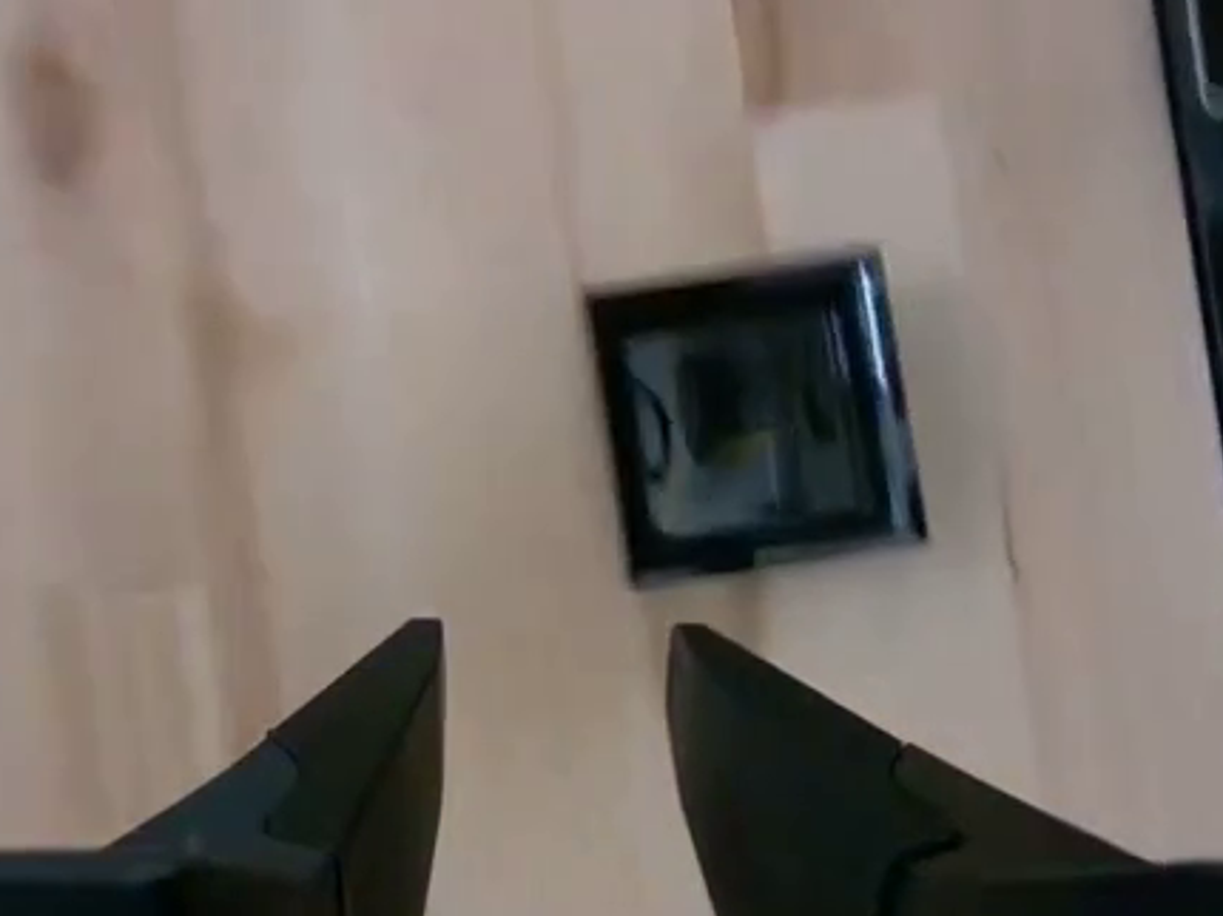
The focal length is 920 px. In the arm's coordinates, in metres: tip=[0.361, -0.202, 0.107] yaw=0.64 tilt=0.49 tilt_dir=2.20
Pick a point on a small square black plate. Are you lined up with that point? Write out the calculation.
Small square black plate: pixel (743, 357)
Going straight down, the gripper lands at: (531, 657)
Offset right in the image ≈ 0.046 m
Offset up in the image ≈ 0.065 m
Image right, in the arm's axes = (cos(yaw), sin(yaw)) = (cos(0.64), sin(0.64)) = (0.802, 0.597)
Image up, in the arm's axes = (-sin(yaw), cos(yaw)) = (-0.597, 0.802)
Move = offset right · image right + offset up · image up = 0.046 · (0.802, 0.597) + 0.065 · (-0.597, 0.802) = (-0.002, 0.080) m
New position = tip + move = (0.361, -0.202) + (-0.002, 0.080) = (0.359, -0.122) m
Distance to move = √((-0.002)² + 0.080²) = 0.080 m
Lined up (within 0.02 m)? 0.080 ≥ 0.02, so no
